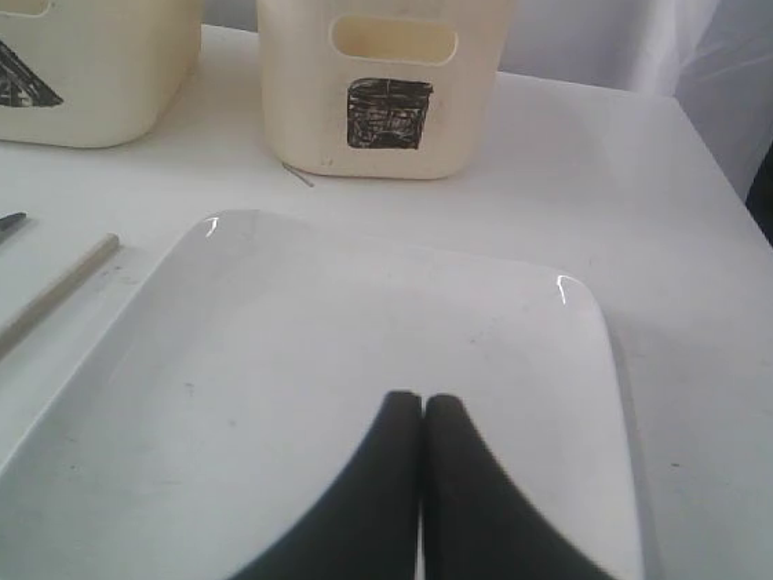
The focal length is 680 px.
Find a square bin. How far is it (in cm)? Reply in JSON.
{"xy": [386, 72], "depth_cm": 43.8}
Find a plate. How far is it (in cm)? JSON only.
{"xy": [331, 371], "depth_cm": 33.8}
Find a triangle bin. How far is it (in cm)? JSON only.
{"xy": [81, 53], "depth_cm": 42.9}
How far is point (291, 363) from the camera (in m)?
0.340
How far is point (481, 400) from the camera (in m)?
0.334
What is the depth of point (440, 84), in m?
0.453
